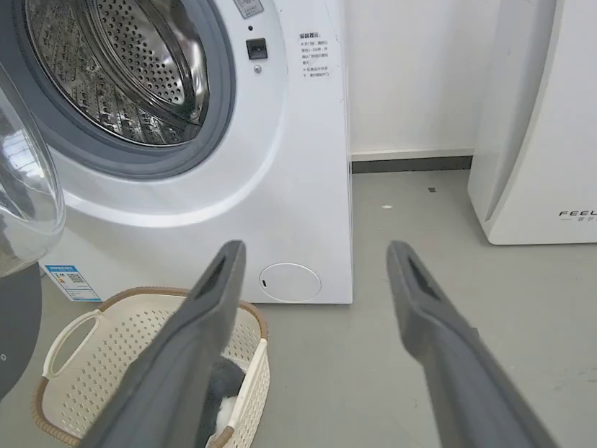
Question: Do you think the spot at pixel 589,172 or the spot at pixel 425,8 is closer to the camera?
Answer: the spot at pixel 589,172

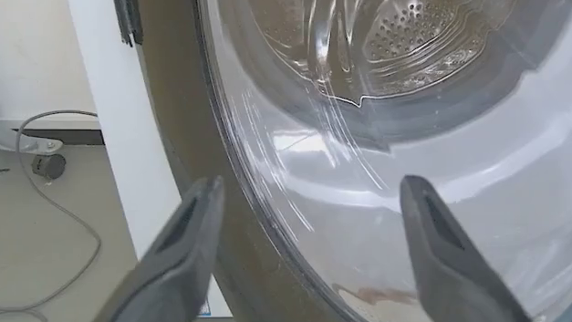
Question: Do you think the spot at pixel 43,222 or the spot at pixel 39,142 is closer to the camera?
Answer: the spot at pixel 43,222

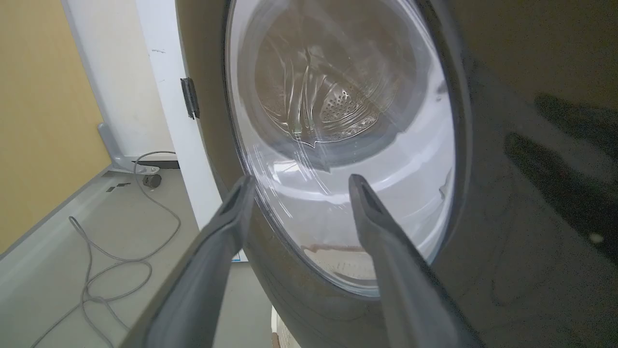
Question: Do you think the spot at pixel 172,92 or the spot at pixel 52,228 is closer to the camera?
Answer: the spot at pixel 172,92

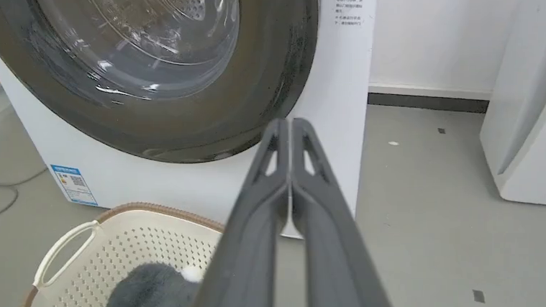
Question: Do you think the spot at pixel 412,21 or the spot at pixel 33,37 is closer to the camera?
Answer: the spot at pixel 33,37

